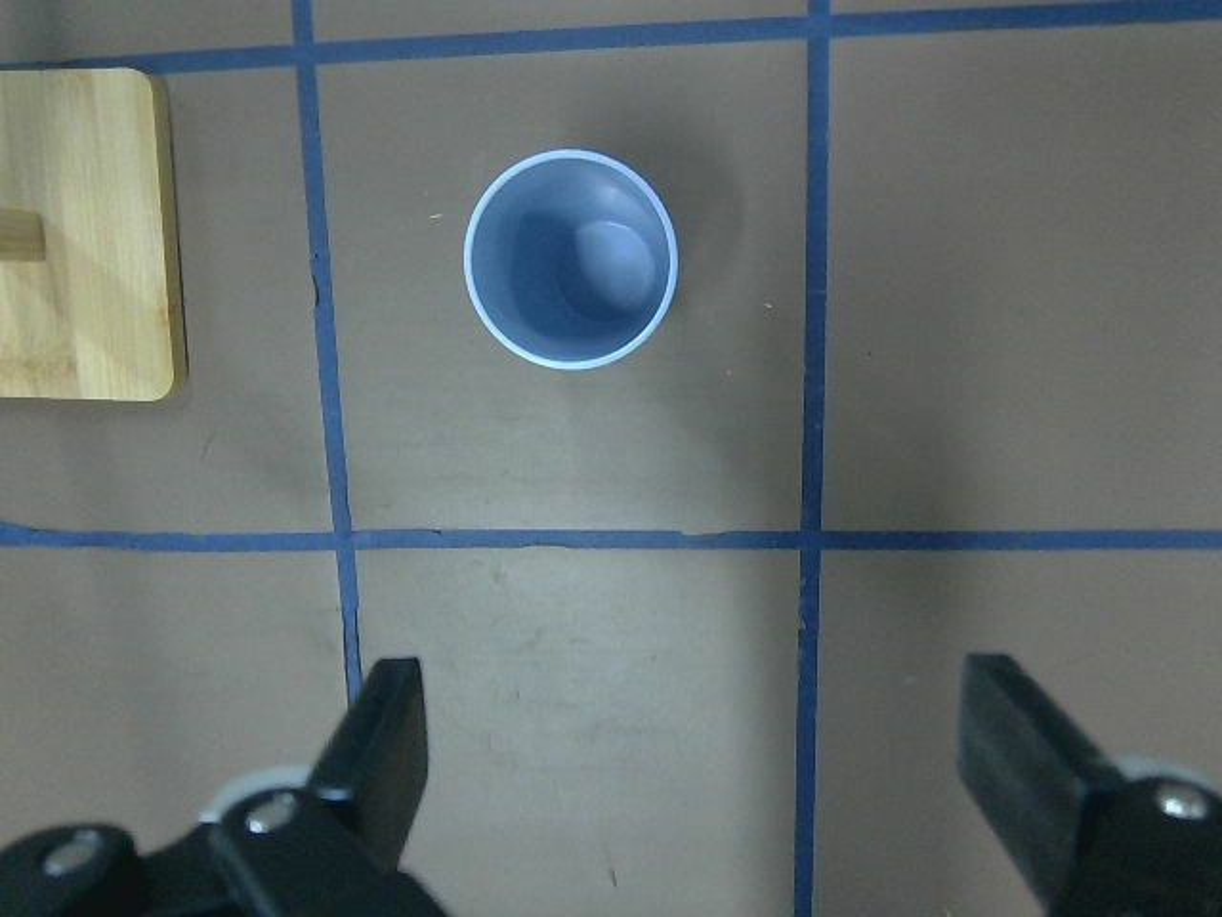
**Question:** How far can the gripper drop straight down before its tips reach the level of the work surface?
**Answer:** 28.1 centimetres.

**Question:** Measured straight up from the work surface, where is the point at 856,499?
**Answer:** 0.0 centimetres.

